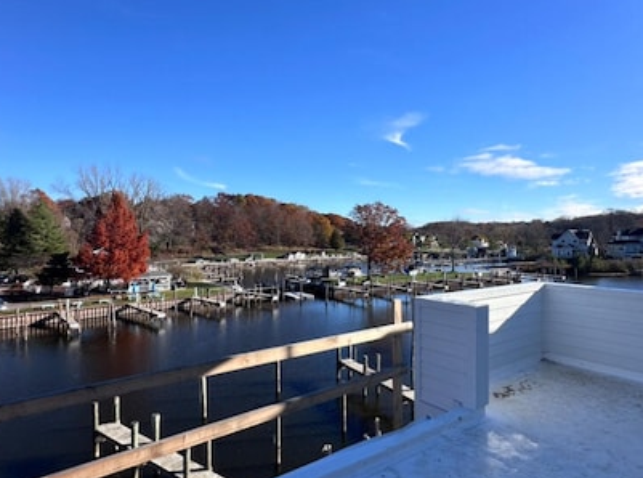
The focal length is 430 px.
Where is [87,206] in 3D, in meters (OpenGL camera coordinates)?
(-19.57, 2.75, -36.74)

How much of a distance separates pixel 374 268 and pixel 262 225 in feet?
86.7

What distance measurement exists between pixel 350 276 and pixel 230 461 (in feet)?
94.9

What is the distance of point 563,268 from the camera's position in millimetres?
42636

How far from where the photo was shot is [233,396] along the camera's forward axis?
12.3 meters

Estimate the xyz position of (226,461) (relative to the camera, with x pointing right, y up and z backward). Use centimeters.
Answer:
(-201, -478, -927)

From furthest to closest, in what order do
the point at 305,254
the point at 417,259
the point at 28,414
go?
the point at 305,254, the point at 417,259, the point at 28,414

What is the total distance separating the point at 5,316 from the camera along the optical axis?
66.2 ft

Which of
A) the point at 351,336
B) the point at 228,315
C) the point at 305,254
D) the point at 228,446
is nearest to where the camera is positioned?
the point at 351,336

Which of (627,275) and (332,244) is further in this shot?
(332,244)

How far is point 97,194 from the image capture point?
35.6 m

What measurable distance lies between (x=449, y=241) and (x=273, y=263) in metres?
30.4

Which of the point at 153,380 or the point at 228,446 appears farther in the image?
the point at 228,446

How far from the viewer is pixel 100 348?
17.9 meters

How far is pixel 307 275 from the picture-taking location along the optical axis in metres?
42.5

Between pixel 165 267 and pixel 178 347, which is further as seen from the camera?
pixel 165 267

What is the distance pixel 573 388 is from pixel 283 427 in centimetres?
863

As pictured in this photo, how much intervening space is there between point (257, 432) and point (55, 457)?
14.1 ft

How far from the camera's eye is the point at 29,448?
9.73 metres

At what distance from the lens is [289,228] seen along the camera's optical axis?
217 feet

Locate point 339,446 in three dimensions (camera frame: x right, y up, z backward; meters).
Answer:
(0.44, -4.84, -9.96)

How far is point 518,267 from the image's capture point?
44.8 metres

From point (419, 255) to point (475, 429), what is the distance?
52806 millimetres
